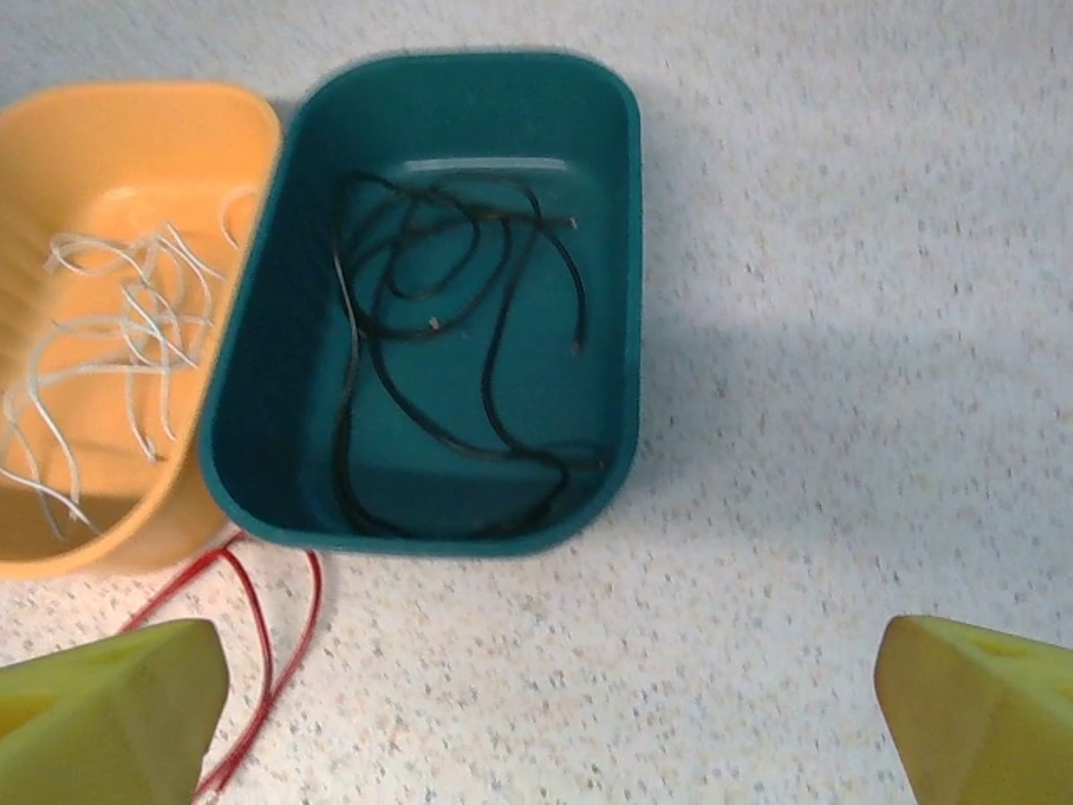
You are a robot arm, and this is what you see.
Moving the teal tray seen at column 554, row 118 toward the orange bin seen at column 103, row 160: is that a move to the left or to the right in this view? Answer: left
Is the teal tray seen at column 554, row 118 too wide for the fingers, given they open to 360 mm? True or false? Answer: false
